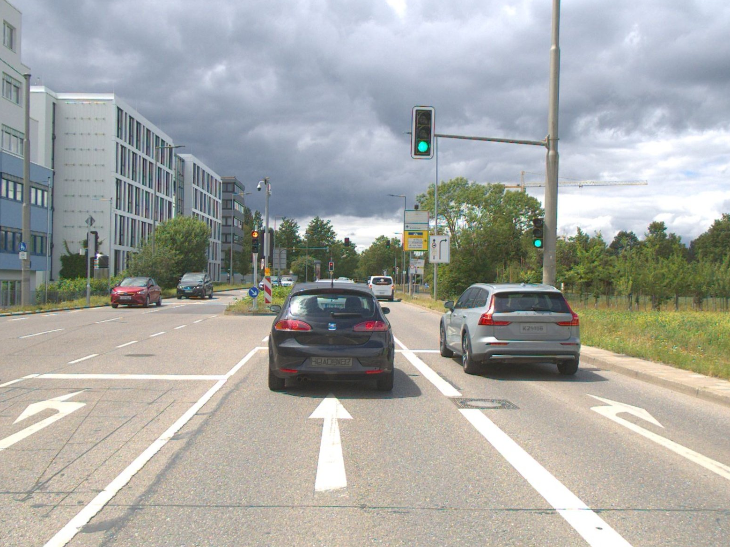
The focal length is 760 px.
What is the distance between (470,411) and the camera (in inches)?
350

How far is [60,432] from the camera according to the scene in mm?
7313

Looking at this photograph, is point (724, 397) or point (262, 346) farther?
point (262, 346)

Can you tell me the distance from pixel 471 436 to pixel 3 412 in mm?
5240

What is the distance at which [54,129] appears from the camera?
76.3 metres

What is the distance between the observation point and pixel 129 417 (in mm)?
8209

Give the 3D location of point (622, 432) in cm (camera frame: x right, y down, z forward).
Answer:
(263, 154, 778)

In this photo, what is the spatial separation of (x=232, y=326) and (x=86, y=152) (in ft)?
196

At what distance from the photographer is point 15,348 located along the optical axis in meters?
16.0

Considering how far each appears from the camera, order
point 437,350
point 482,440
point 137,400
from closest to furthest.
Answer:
point 482,440, point 137,400, point 437,350

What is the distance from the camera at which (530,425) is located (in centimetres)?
810

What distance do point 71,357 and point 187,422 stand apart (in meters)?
7.59

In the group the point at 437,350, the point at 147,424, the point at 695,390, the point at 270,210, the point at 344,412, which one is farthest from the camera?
the point at 270,210

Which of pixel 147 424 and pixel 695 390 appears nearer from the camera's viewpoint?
pixel 147 424

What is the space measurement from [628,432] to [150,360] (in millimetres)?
9026

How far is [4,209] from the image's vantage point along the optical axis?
176 feet

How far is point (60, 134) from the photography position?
76.3 metres

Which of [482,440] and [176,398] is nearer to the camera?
[482,440]

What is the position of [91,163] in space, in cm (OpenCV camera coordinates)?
(-2789, -1071, 7634)

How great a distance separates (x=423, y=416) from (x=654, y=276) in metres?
53.9

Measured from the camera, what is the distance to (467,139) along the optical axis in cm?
2183

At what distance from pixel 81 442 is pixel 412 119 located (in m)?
15.8

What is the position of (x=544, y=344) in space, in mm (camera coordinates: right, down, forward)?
(2770, 1045, 11758)
